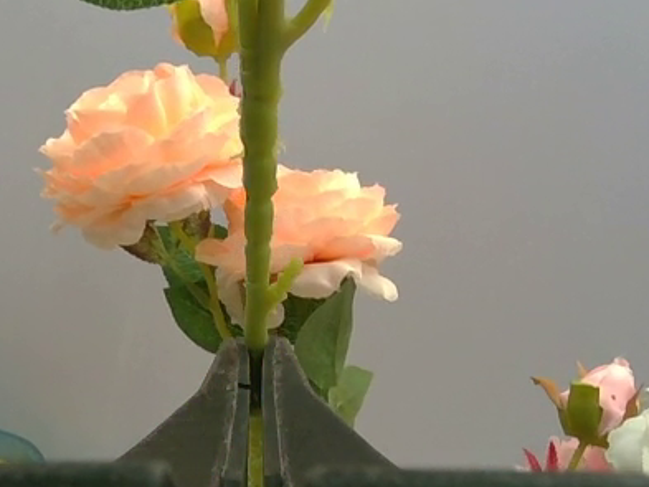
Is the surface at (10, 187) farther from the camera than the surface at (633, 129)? yes
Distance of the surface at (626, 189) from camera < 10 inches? no
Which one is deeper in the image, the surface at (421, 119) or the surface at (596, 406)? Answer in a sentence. Between the surface at (421, 119) and the surface at (596, 406), the one that lies farther from the camera is the surface at (421, 119).
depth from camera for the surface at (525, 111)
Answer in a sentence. The surface at (525, 111) appears at a camera distance of 22.7 inches.
